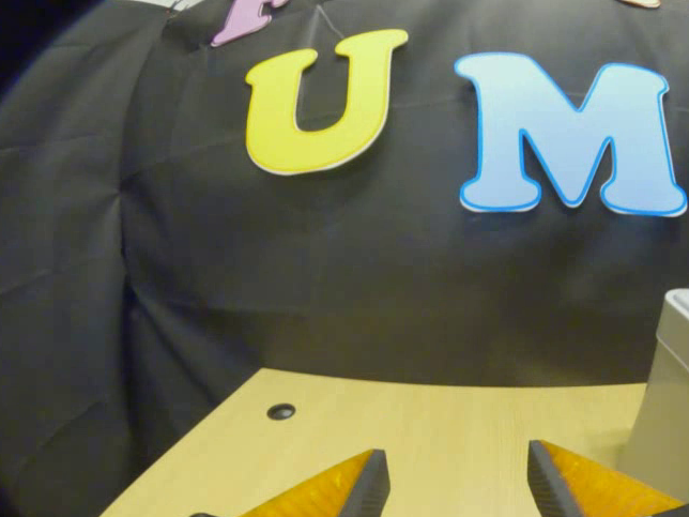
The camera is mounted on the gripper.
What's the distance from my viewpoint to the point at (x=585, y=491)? 6.5 centimeters
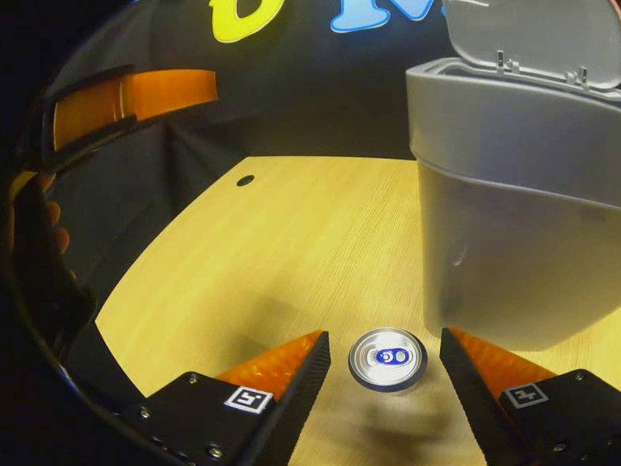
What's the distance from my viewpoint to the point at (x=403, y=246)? 35.0 centimeters
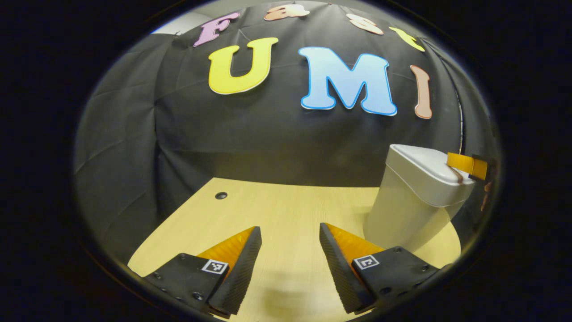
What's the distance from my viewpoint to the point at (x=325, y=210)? 56.2 centimeters
